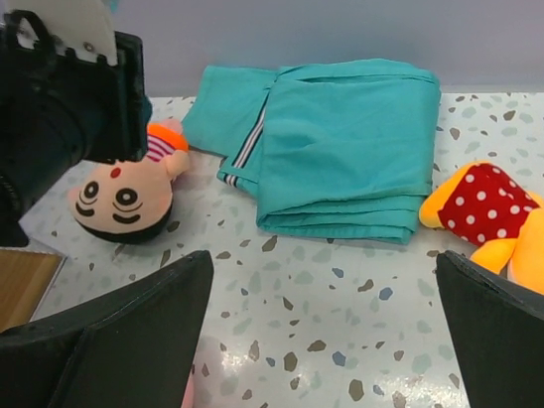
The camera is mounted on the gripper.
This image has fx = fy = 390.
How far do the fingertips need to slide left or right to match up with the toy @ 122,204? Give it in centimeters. Left 22.9 cm.
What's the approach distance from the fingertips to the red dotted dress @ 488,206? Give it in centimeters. Approx. 15.4 cm.
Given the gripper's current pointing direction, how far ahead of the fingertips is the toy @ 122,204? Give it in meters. Approx. 0.207 m.
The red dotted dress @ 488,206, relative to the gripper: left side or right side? Right.
